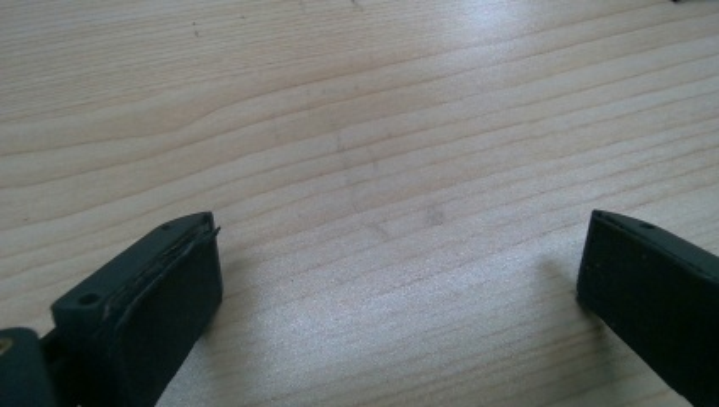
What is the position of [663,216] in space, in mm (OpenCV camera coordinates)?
(90, 4, 108)

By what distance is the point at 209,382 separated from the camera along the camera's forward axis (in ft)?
0.30

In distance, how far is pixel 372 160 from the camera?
0.12m

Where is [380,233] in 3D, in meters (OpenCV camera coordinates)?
(0.006, 0.008, 0.107)

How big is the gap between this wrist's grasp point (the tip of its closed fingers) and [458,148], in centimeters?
3.4

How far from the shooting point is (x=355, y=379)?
9.0 centimetres

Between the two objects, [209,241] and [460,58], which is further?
[460,58]

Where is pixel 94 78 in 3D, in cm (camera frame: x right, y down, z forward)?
(-9.6, -4.5, 13.2)

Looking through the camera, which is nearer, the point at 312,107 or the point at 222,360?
the point at 222,360

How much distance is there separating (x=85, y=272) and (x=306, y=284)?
0.06 meters

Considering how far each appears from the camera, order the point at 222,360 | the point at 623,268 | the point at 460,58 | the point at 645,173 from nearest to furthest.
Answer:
the point at 623,268 → the point at 222,360 → the point at 645,173 → the point at 460,58

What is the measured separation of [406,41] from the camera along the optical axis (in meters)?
0.14

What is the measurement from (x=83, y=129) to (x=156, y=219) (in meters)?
0.05

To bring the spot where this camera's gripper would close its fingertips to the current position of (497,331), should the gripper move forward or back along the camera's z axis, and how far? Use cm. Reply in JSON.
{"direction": "back", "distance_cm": 1.9}

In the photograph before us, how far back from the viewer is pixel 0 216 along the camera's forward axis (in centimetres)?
10.9

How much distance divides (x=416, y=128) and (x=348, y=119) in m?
0.02

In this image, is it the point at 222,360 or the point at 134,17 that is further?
the point at 134,17

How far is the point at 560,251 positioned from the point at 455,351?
1.65 inches

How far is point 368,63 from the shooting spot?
0.13 meters

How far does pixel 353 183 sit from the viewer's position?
113 mm

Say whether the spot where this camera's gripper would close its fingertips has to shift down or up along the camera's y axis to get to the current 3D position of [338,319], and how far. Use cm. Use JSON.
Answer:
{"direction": "down", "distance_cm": 2.3}

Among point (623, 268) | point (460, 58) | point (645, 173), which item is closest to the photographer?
point (623, 268)

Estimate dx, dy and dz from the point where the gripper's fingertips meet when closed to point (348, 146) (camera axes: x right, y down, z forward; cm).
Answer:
(-1.3, -2.6, 0.6)

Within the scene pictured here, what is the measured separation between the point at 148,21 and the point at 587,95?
16.7 centimetres

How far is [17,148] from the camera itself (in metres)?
0.12

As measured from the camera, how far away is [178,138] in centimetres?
12.1

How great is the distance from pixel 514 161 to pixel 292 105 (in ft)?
0.25
